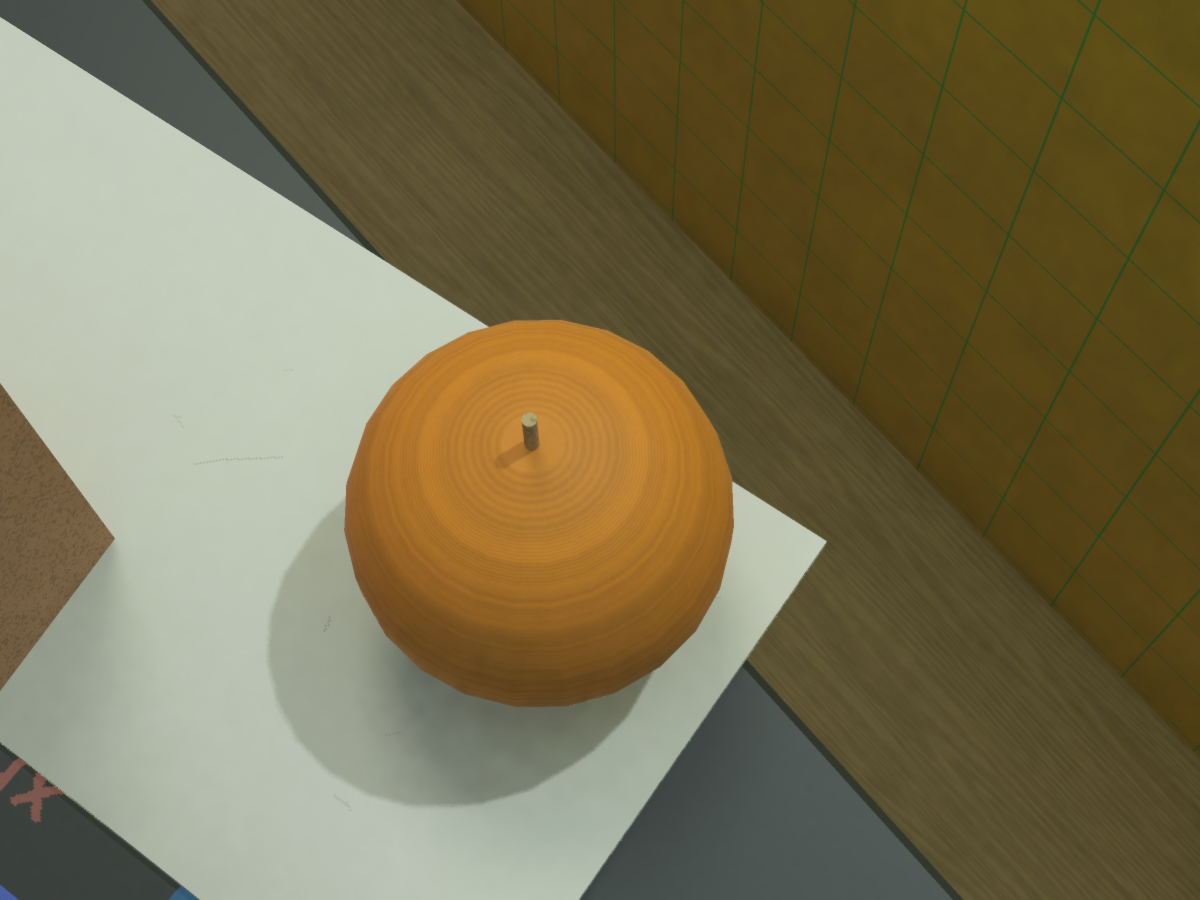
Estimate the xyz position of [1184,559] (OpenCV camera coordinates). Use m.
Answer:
(0.285, 0.053, 0.910)

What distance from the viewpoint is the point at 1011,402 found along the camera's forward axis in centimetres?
95.4

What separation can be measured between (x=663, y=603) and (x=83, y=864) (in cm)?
10.2

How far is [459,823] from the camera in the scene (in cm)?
34.9

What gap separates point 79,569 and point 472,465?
0.329 ft

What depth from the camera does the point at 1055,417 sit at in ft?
3.036

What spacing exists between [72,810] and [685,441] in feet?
0.380

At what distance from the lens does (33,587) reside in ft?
1.150

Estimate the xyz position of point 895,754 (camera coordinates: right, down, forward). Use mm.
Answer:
(166, 171, 1047)

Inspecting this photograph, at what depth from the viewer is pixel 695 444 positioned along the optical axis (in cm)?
32.0

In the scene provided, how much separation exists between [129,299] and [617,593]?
14.3 cm

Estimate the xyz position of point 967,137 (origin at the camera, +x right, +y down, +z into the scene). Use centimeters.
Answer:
(16.2, -13.8, 82.4)

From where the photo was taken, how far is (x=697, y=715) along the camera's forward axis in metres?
0.357

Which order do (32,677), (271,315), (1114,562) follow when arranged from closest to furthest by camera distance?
1. (32,677)
2. (271,315)
3. (1114,562)

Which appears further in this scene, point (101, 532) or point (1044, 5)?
point (1044, 5)

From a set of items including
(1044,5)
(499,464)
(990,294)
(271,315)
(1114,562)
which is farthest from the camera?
(1114,562)

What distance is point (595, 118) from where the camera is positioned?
46.29 inches

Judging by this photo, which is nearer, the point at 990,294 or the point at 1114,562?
the point at 990,294

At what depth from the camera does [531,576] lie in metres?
0.305

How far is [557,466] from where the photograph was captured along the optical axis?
0.307m

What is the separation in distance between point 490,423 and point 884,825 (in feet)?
0.365

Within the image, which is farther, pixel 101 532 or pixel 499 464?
pixel 101 532

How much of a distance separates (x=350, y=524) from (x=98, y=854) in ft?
0.238
